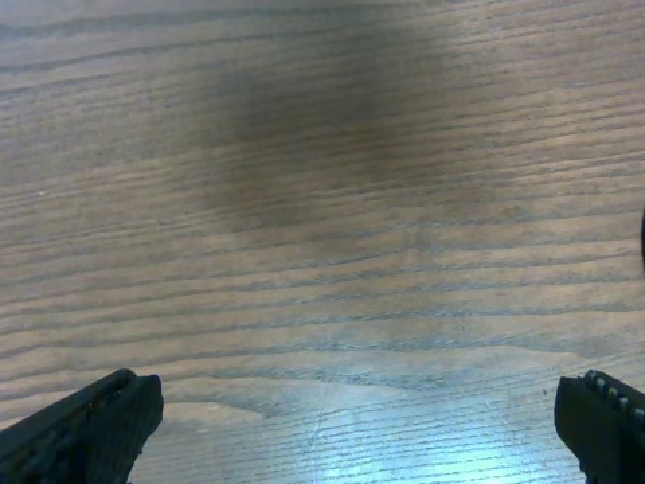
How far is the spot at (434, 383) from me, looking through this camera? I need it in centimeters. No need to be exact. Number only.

21

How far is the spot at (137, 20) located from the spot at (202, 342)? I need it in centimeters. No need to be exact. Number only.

18

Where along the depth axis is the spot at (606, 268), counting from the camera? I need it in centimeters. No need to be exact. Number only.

21

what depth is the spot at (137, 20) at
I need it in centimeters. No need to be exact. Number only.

24

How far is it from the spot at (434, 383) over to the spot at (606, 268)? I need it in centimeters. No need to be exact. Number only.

10

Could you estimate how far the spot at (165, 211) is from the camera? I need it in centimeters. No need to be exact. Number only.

24

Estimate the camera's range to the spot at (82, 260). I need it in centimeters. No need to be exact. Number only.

24

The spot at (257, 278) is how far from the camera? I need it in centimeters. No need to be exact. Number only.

23

